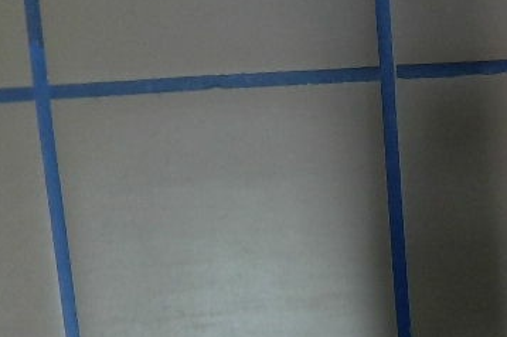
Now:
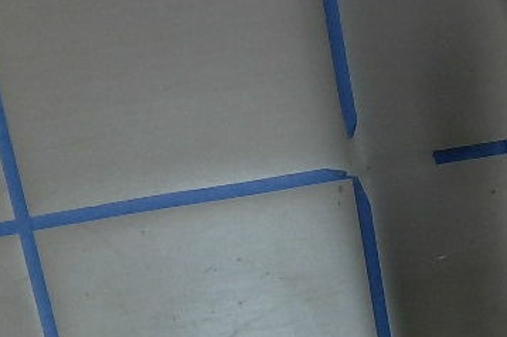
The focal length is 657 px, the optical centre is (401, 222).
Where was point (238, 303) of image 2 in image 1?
out of view
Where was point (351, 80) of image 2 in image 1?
[410, 308]
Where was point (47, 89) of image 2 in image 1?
[121, 297]
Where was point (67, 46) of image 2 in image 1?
[144, 258]
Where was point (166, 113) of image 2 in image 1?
[231, 327]
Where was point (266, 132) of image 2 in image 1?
out of view
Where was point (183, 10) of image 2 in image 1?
[258, 234]
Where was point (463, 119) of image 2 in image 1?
out of view
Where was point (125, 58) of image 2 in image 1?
[198, 274]
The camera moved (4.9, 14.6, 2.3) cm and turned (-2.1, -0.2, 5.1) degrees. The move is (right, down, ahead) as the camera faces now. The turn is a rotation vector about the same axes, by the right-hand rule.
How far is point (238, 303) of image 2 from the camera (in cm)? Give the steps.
In image 1: out of view, so can't triangulate
Depth ≈ 48.5 cm
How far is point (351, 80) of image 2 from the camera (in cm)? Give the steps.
In image 1: (410, 308)
Lens distortion: small
With the camera's turn undone = (410, 308) rotated by (2.1, 0.2, -5.1) degrees = (419, 282)
Parallax in y = 282 - 80 = 202 px
Pixels from centre = 282 - 222 = 60 px
Depth = (focal length * move down - pixels from centre * move ahead) / parallax = (657 * 14.6 - 60 * 2.3) / 202 = (9592.2 - 138) / 202 = 9454.2 / 202 = 46.8 cm
